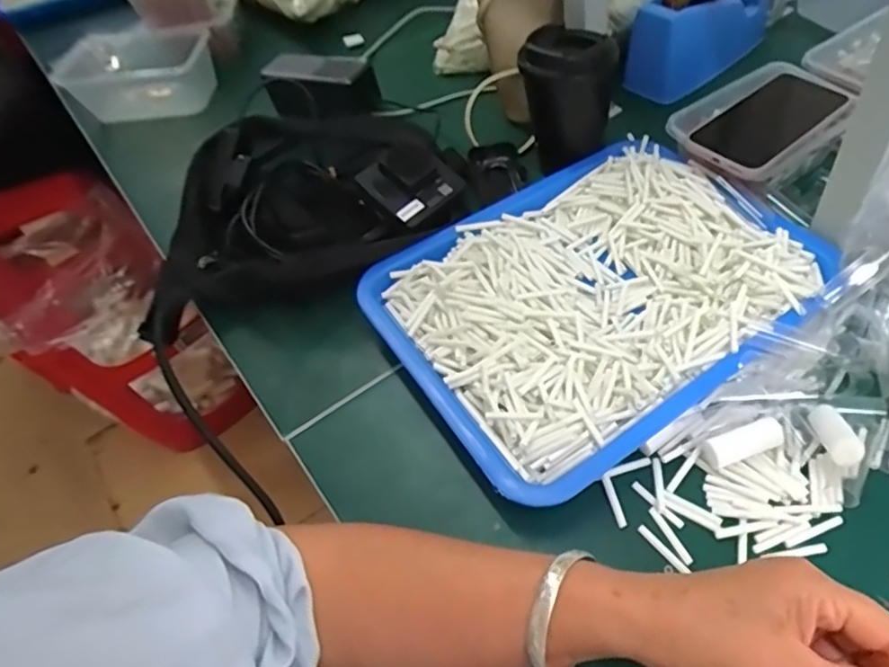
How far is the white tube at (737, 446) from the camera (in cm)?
39.7
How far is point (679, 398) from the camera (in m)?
0.47
